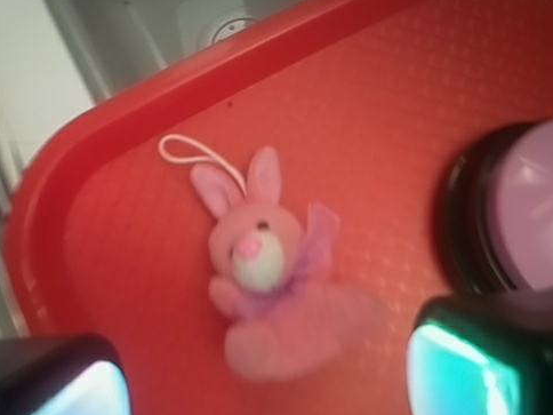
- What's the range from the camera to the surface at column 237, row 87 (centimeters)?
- 16.7 cm
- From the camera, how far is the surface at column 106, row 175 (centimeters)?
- 16.0 cm
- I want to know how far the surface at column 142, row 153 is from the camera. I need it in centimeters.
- 16.2 cm
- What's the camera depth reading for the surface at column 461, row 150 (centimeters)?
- 16.1 cm
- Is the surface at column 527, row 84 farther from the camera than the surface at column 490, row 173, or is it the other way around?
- the surface at column 527, row 84
